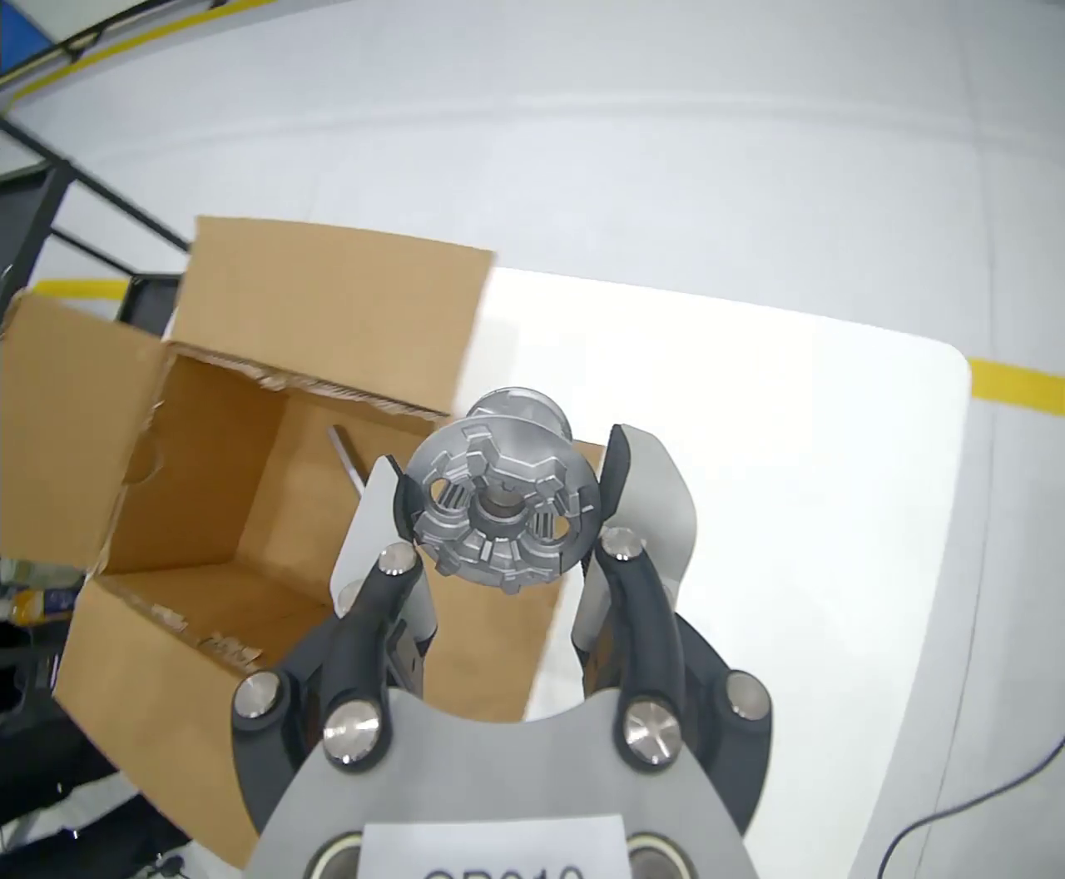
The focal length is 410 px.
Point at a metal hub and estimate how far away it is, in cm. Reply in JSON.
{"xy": [503, 507], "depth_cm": 11.9}
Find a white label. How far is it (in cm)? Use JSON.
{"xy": [501, 850], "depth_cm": 4.7}
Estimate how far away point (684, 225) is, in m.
1.07
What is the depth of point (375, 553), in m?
0.09
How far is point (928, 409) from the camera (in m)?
0.36
